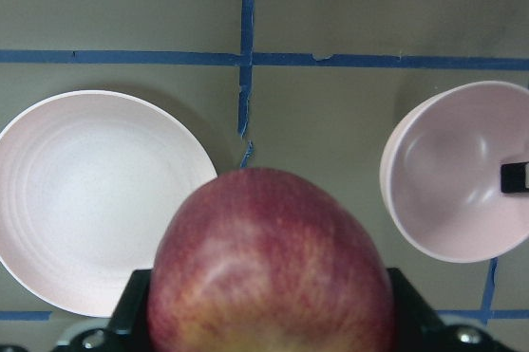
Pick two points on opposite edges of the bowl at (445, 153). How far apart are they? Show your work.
True size ≈ 12.5 cm
Edge pixels: (454, 88), (454, 261)
Apparent size = 261 − 88 = 173 px
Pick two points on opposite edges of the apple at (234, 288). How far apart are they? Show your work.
True size ≈ 6.6 cm
Edge pixels: (149, 288), (390, 288)
Apparent size = 390 − 149 = 241 px
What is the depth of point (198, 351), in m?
0.11
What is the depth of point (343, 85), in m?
0.37
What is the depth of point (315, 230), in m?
0.12
